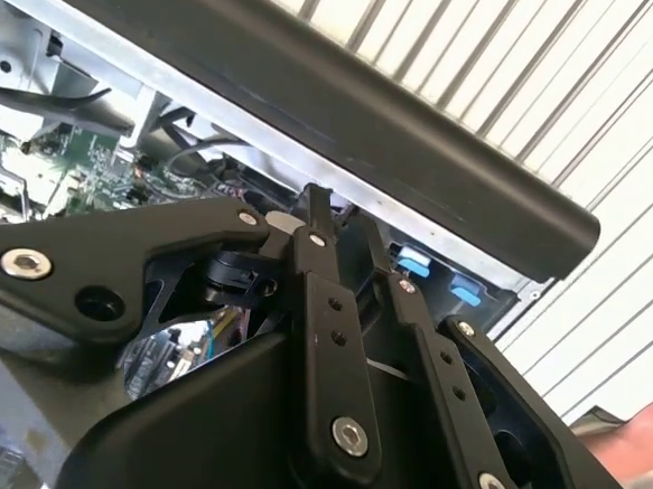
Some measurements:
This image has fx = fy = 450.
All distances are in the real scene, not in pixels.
Report the point-to-point distance between the point at column 543, row 233 and the point at column 627, row 171. Roughly is fine. -> 9 inches
Can you tell how far the point at column 127, row 171 is from the camera? Roughly is fine. -> 14 inches
What's the range from the camera to the point at column 538, row 52? Roughly is fine. -> 12 inches
the depth at the point at column 543, row 233? Roughly is fine. -> 8 inches
